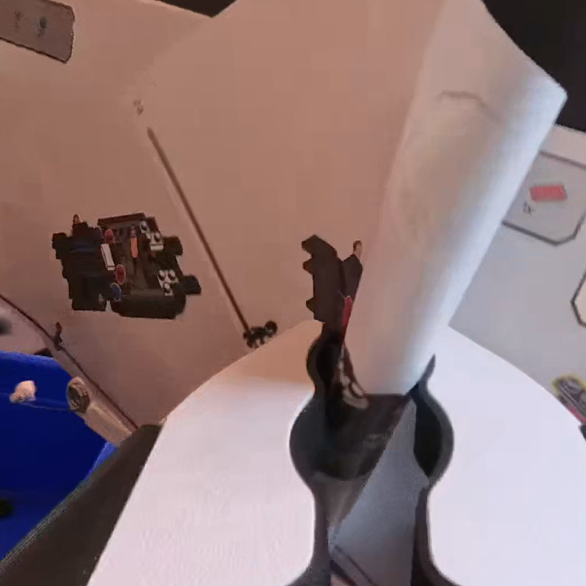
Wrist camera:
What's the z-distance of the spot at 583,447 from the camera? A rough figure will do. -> 8 cm
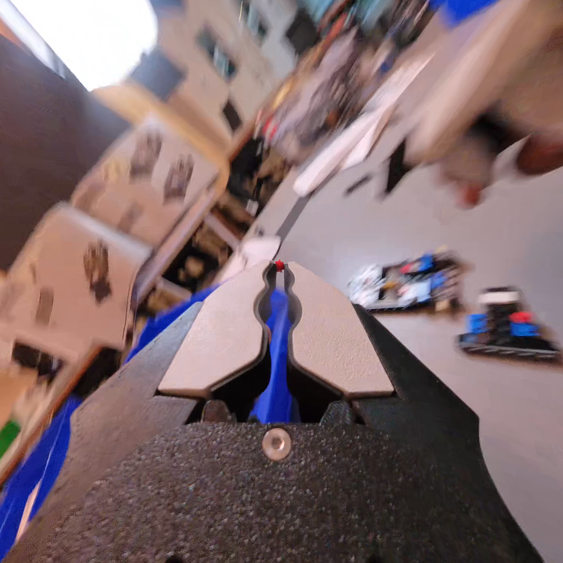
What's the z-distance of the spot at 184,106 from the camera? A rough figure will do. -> 413 cm
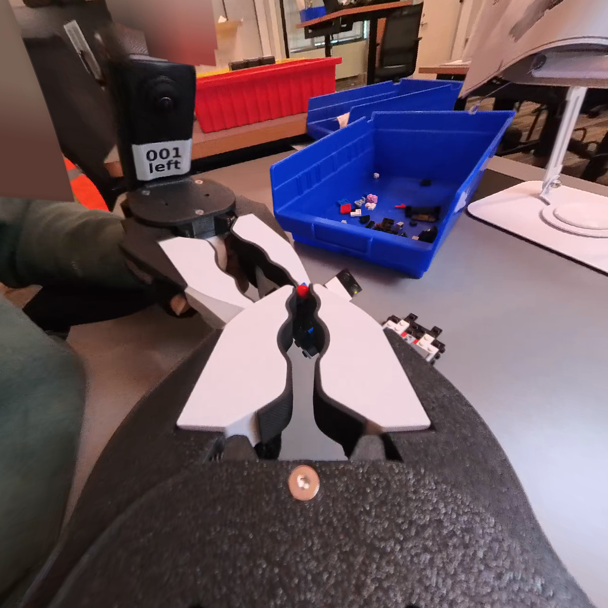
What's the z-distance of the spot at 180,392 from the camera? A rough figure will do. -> 7 cm
